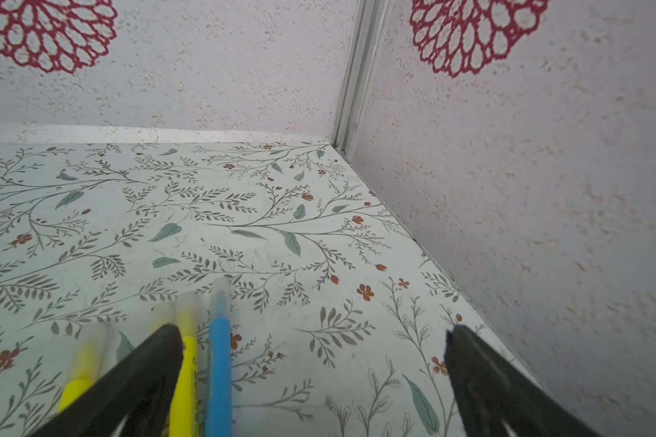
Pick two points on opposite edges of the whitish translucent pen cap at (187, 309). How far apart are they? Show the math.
Actual span ~ 3.3 cm
Edge pixels: (187, 292), (187, 336)
Apparent span = 336 - 292 = 44 px
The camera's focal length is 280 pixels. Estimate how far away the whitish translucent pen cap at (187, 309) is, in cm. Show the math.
Distance from the camera = focal length * actual span / apparent span = 280 * 3.3 / 44 = 21.0 cm
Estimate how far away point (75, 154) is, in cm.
36.9
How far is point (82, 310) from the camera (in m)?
0.210
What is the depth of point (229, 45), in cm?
44.7
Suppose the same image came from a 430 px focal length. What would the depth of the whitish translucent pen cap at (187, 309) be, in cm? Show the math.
Distance from the camera = focal length * actual span / apparent span = 430 * 3.3 / 44 = 32.2 cm
